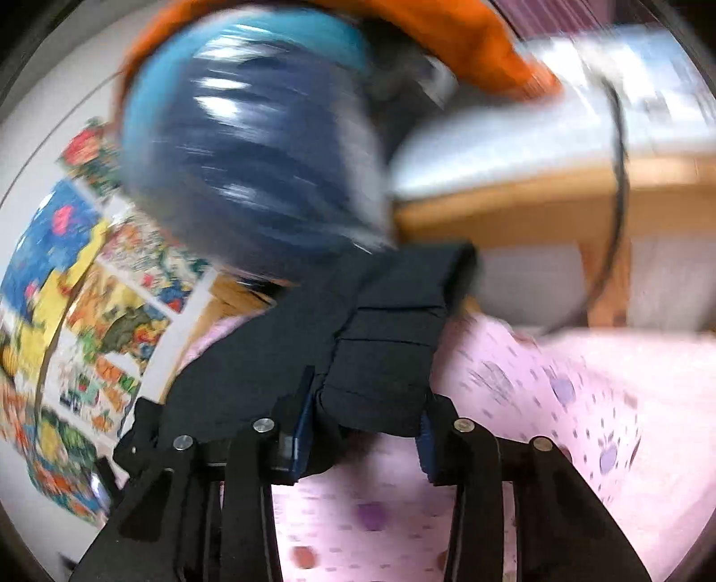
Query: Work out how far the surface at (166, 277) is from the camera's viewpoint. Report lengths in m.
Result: 0.765 meters
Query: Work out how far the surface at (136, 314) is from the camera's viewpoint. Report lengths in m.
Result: 0.693 meters
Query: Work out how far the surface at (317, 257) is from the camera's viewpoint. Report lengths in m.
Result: 0.181 meters
